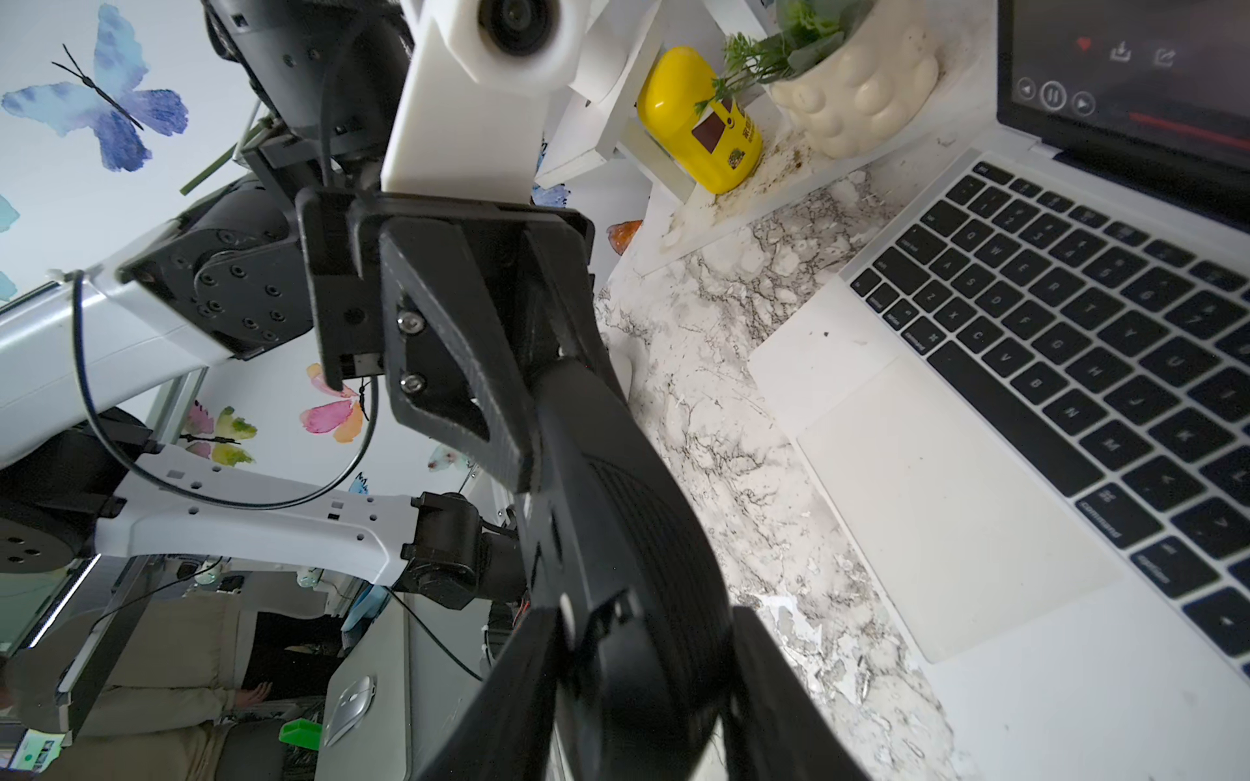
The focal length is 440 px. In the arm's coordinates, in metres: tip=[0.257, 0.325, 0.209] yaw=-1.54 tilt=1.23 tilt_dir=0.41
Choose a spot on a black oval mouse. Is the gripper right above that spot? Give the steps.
Black oval mouse: at (629, 514)
Going straight down, the gripper lands at: (932, 681)
Error right in the picture ≈ 0.021 m (measured in the arm's xy plane; from this camera angle, the point appears left of the landing spot)
Error up in the picture ≈ 0.014 m
Picture right, in the arm's axes = (cos(yaw), sin(yaw)) = (cos(-1.54), sin(-1.54)) = (0.031, -1.000)
Picture up, in the arm's axes = (-sin(yaw), cos(yaw)) = (1.000, 0.031)
Move = error right × picture right + error up × picture up = 0.021 × (0.031, -1.000) + 0.014 × (1.000, 0.031) = (0.015, -0.021) m
Goal = tip + move = (0.257, 0.325) + (0.015, -0.021) = (0.272, 0.304) m
Length of the move = √(0.015² + (-0.021)²) = 0.026 m
Lined up (within 0.02 m)? 0.026 ≥ 0.02, so no
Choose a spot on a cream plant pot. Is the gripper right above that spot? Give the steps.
Cream plant pot: at (853, 94)
Going straight down, the gripper lands at: (932, 681)
Error right in the picture ≈ 0.082 m (measured in the arm's xy plane; from this camera angle, the point appears left of the landing spot)
Error up in the picture ≈ 0.313 m
Picture right, in the arm's axes = (cos(yaw), sin(yaw)) = (cos(-1.54), sin(-1.54)) = (0.031, -1.000)
Picture up, in the arm's axes = (-sin(yaw), cos(yaw)) = (1.000, 0.031)
Move = error right × picture right + error up × picture up = 0.082 × (0.031, -1.000) + 0.313 × (1.000, 0.031) = (0.316, -0.072) m
Goal = tip + move = (0.257, 0.325) + (0.316, -0.072) = (0.573, 0.253) m
Length of the move = √(0.316² + (-0.072)²) = 0.324 m
Lined up (within 0.02 m)? 0.324 ≥ 0.02, so no
